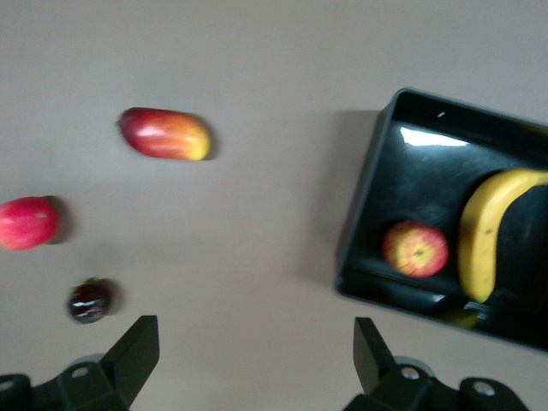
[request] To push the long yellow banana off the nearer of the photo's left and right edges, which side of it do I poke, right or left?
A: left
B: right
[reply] A
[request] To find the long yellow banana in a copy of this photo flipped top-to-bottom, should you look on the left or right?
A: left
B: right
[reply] B
